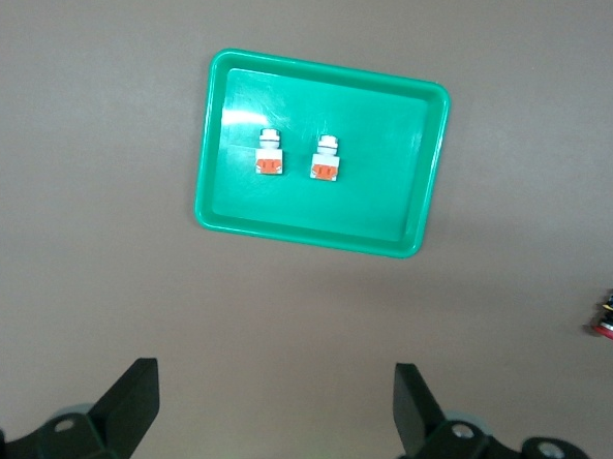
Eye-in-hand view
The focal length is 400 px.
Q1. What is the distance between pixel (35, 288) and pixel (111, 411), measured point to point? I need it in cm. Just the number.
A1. 62.1

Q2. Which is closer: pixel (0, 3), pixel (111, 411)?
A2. pixel (111, 411)

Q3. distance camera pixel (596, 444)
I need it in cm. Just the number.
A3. 69.4

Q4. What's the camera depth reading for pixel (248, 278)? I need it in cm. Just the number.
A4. 62.3

